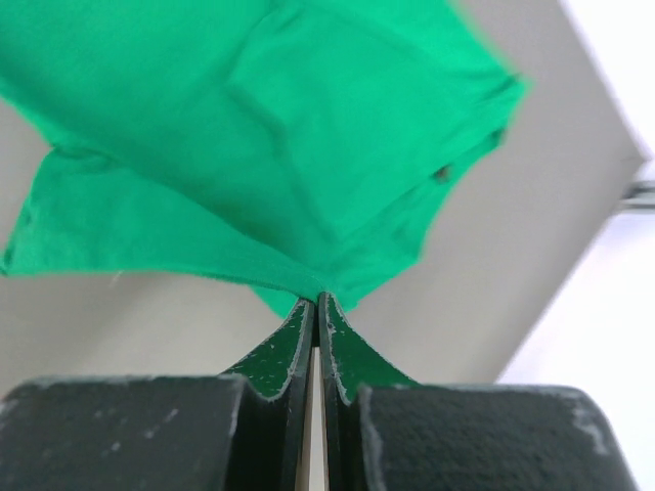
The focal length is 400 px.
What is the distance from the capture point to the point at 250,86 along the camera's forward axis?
0.930 ft

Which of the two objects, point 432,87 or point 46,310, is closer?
point 46,310

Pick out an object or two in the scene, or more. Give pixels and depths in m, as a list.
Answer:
- cloth [267, 153]: 0.295 m

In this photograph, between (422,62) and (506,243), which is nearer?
(422,62)

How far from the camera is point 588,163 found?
17.11 inches

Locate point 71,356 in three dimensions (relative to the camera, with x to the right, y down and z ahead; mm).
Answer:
(-172, 72, 266)

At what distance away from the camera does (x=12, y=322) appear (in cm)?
25.1

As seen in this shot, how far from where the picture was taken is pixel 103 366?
27.5 centimetres

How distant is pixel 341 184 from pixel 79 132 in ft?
0.600

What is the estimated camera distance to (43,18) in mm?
235

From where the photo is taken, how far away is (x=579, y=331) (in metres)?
0.448

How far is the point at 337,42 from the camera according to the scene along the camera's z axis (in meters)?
0.304

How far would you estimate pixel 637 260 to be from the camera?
463 millimetres

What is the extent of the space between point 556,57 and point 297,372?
0.449 m

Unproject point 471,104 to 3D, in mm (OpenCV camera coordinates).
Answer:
(126, -126, 350)

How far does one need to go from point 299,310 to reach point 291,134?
206 millimetres

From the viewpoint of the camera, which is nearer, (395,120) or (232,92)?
(232,92)

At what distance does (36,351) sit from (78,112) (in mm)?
156
